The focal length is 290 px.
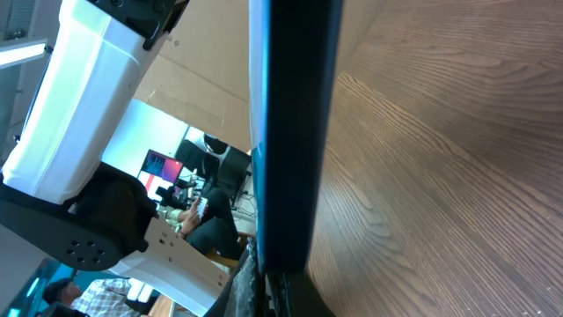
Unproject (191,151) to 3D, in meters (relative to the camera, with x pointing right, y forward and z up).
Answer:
(-1.152, 3.749, 0.069)

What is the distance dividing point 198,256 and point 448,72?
0.48 m

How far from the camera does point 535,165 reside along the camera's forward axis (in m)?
0.30

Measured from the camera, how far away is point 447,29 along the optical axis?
514mm

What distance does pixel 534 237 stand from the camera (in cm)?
27.8

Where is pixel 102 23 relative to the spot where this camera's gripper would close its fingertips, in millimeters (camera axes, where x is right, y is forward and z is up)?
(-116, 92, 123)

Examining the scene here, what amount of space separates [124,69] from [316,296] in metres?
0.21

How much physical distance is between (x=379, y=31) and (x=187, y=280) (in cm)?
72.1

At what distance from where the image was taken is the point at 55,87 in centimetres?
20.6

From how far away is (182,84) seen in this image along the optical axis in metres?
0.83

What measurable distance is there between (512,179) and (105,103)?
41.1 centimetres

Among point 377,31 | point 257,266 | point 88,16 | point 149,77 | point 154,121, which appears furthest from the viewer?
point 154,121

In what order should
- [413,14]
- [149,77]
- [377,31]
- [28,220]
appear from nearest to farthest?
[28,220], [413,14], [377,31], [149,77]

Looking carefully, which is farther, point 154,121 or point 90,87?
point 154,121

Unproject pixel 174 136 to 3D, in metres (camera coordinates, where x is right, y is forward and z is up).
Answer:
(-1.535, 4.192, 0.310)

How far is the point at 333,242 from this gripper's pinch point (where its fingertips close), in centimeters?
48.0

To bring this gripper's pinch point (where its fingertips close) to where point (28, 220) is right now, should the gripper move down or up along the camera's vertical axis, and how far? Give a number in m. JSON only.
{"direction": "down", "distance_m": 0.021}

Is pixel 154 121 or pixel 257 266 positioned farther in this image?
pixel 154 121

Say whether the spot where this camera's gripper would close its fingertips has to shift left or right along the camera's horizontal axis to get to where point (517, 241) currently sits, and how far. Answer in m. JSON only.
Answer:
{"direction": "right", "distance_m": 0.243}

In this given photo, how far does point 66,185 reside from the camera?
9.80 inches

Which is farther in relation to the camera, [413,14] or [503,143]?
[413,14]

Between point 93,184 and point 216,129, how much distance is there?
64.3 centimetres

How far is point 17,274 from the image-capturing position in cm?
409.8

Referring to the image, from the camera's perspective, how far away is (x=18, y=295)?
399.8 centimetres

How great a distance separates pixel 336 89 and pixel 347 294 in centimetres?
55.2

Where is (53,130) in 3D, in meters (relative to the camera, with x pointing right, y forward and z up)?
(-0.176, 0.221, 0.021)

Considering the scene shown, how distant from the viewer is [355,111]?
2.222 ft
